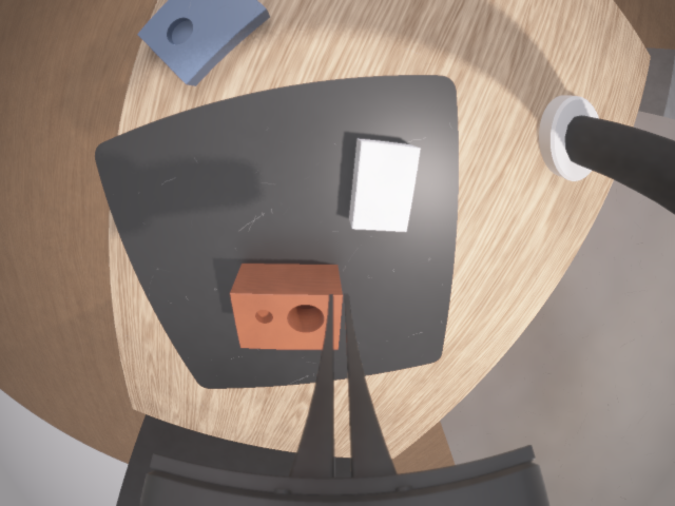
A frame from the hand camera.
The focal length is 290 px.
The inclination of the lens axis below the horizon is 62°.
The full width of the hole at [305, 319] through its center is 0.031 meters.
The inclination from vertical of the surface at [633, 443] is 0°.
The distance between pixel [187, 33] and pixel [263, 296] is 0.219 meters.
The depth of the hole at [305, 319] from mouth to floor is 0.033 meters.
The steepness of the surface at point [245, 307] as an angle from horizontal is 0°.
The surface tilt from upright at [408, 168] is 90°.
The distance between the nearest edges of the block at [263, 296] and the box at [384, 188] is 0.046 meters.
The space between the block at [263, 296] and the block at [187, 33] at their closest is 0.163 meters.
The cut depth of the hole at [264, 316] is 0.008 meters.
